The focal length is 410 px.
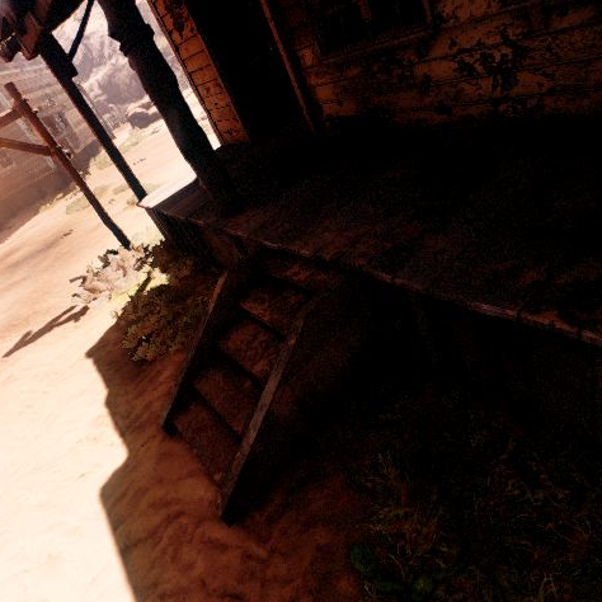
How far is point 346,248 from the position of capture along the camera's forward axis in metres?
3.02

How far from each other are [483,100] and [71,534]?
16.4 feet

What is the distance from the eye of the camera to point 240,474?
9.09ft

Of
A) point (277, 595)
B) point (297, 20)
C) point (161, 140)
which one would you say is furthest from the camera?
point (161, 140)

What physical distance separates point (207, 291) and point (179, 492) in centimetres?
265

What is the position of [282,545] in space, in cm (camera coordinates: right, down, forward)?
(-13, 153, 265)

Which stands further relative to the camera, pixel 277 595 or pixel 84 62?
pixel 84 62

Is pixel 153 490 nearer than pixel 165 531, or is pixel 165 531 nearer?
pixel 165 531

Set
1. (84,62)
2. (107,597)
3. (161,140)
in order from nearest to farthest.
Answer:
1. (107,597)
2. (161,140)
3. (84,62)

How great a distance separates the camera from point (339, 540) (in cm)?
256

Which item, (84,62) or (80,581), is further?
(84,62)

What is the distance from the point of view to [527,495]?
7.68ft

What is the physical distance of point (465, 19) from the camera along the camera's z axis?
10.3ft

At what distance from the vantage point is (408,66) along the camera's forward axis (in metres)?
3.75

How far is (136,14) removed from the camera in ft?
10.7

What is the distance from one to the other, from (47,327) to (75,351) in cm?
154

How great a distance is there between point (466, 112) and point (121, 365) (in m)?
4.66

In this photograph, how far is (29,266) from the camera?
10289 millimetres

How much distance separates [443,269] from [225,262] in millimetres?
3426

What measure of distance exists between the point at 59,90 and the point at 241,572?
2536 cm

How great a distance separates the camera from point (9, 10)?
3.46 meters

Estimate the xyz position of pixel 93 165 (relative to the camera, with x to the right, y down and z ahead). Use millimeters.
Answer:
(-10375, -6733, 19047)

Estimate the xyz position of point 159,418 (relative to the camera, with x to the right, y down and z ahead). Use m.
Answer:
(-1.42, 1.15, 3.97)
